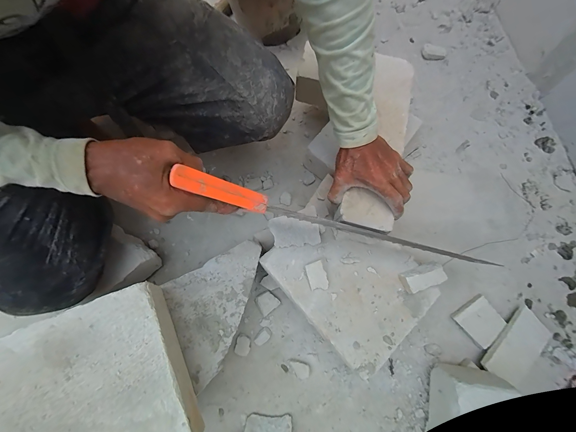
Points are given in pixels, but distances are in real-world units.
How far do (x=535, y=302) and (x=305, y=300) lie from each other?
1.524ft

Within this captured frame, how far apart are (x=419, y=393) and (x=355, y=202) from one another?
0.363 metres

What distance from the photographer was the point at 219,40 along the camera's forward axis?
315 millimetres

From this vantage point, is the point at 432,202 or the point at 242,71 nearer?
the point at 242,71

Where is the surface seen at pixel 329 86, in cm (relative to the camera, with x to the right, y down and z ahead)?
(5.4, -17.0, 33.6)

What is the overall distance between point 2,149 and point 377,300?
465 millimetres

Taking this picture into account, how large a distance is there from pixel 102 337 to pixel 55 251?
0.121 m

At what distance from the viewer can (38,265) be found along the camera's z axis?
301mm

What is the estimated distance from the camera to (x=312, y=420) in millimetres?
444

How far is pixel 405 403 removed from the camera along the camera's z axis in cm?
44.7

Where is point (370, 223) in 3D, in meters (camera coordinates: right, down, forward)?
(0.122, 0.011, 0.377)

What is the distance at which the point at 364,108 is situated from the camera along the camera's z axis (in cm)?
33.9

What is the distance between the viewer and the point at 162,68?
0.322 metres

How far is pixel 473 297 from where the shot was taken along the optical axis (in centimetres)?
49.5

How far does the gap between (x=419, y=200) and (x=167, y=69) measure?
514mm

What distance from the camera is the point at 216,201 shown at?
0.905ft

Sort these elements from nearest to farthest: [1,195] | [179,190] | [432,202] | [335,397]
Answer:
[179,190] → [1,195] → [335,397] → [432,202]

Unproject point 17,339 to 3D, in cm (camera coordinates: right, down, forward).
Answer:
(-29.8, 13.6, 28.2)

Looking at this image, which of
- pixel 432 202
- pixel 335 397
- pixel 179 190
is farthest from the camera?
pixel 432 202

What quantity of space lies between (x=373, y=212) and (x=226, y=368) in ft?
1.231

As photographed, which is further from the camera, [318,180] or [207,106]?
[318,180]

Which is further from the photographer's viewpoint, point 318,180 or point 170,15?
point 318,180

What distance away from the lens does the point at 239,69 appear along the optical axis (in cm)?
31.7
